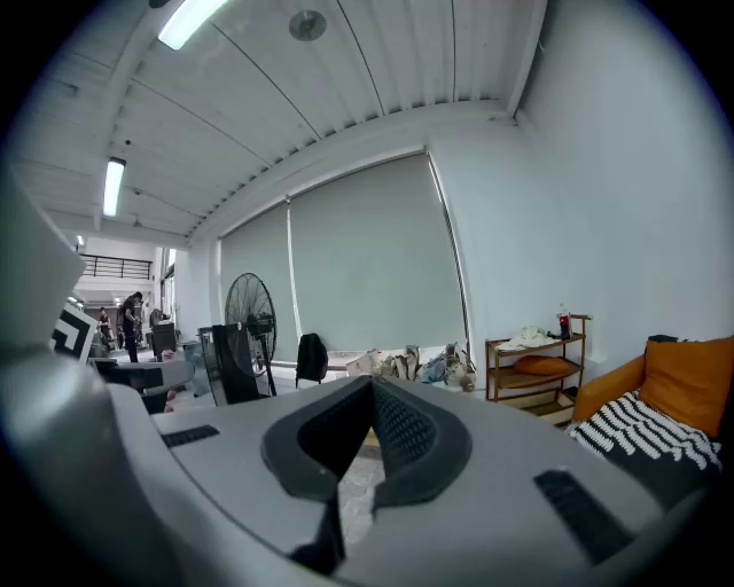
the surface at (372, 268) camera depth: 165 cm
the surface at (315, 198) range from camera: 187 cm
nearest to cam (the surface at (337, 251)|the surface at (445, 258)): the surface at (445, 258)
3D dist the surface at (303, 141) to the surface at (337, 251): 139 cm
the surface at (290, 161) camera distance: 172 cm
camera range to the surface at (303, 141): 154 cm
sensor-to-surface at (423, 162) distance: 152 cm
